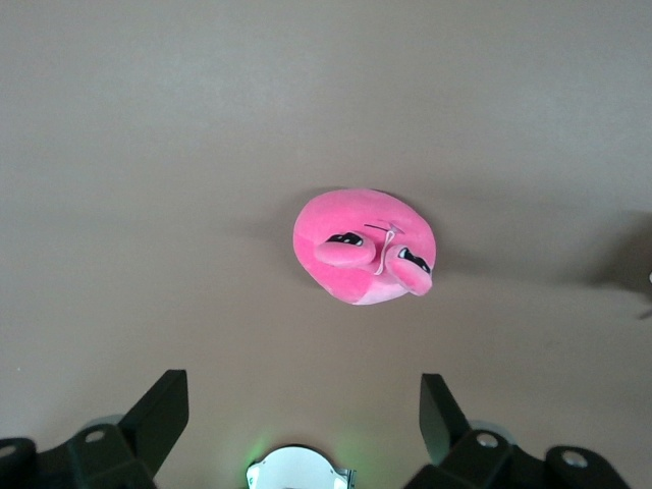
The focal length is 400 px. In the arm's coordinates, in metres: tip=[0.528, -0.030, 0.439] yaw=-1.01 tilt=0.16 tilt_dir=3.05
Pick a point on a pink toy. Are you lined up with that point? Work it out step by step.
Pink toy: pixel (368, 249)
Where the gripper would land: (342, 260)
Offset right in the picture ≈ 0.026 m
Offset up in the picture ≈ 0.010 m
Picture right, in the arm's axes = (cos(yaw), sin(yaw)) = (cos(-1.01), sin(-1.01)) = (0.532, -0.847)
Picture up, in the arm's axes = (-sin(yaw), cos(yaw)) = (0.847, 0.532)
Move = offset right × picture right + offset up × picture up = 0.026 × (0.532, -0.847) + 0.010 × (0.847, 0.532) = (0.022, -0.017) m
New position = tip + move = (0.528, -0.030) + (0.022, -0.017) = (0.550, -0.047) m
Length of the move = √(0.022² + (-0.017)²) = 0.028 m
Lined up (within 0.02 m)? 0.028 ≥ 0.02, so no
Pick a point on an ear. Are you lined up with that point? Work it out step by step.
Ear: pixel (401, 264)
Where the gripper would land: (342, 260)
Offset right in the picture ≈ 0.060 m
Offset up in the picture ≈ -0.007 m
Picture right, in the arm's axes = (cos(yaw), sin(yaw)) = (cos(-1.01), sin(-1.01)) = (0.532, -0.847)
Picture up, in the arm's axes = (-sin(yaw), cos(yaw)) = (0.847, 0.532)
Move = offset right × picture right + offset up × picture up = 0.060 × (0.532, -0.847) + (-0.007) × (0.847, 0.532) = (0.026, -0.055) m
New position = tip + move = (0.528, -0.030) + (0.026, -0.055) = (0.554, -0.085) m
Length of the move = √(0.026² + (-0.055)²) = 0.061 m
Lined up (within 0.02 m)? 0.061 ≥ 0.02, so no
